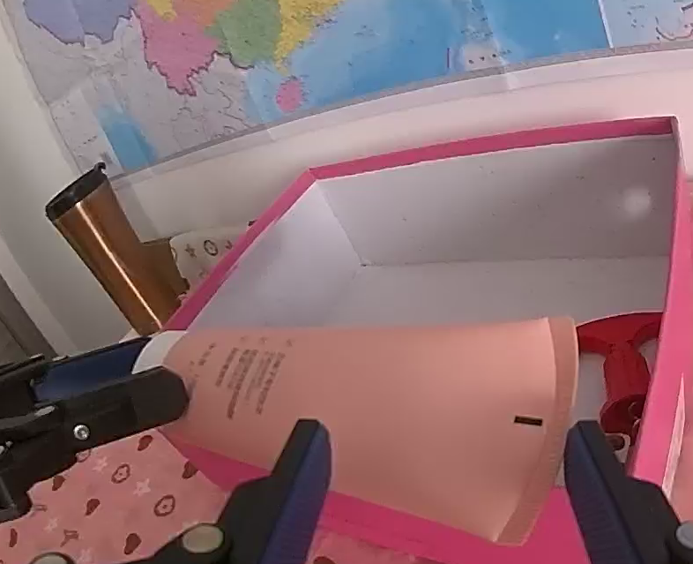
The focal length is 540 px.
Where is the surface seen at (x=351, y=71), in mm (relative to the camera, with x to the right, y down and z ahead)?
(0, -167, 411)

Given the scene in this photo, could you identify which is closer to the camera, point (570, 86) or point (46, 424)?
point (46, 424)

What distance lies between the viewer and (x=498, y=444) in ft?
0.395

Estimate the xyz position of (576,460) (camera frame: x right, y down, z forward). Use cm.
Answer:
(4.5, 3.6, 9.7)

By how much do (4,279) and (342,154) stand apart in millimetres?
1293

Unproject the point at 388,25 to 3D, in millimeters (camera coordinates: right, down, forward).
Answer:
(25, -189, 368)

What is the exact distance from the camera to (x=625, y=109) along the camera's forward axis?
1.016 feet

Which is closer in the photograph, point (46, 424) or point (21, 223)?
point (46, 424)

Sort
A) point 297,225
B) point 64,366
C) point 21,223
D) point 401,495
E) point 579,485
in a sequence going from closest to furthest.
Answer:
1. point 579,485
2. point 401,495
3. point 64,366
4. point 297,225
5. point 21,223

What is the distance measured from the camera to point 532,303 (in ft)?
1.159

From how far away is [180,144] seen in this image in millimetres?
593

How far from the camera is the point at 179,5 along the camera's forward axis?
46.1 cm

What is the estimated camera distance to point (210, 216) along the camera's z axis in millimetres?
644

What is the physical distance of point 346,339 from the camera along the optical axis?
0.511 ft

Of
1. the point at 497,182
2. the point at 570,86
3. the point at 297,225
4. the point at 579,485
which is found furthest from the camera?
the point at 297,225

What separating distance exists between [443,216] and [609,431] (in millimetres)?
222

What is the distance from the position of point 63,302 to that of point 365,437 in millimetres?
1406

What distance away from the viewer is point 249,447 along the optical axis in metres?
0.161

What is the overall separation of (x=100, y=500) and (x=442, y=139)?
1.338 ft

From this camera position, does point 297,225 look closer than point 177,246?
Yes

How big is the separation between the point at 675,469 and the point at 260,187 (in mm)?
467

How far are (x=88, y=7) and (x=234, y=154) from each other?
27.7cm

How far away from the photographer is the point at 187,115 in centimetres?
55.3
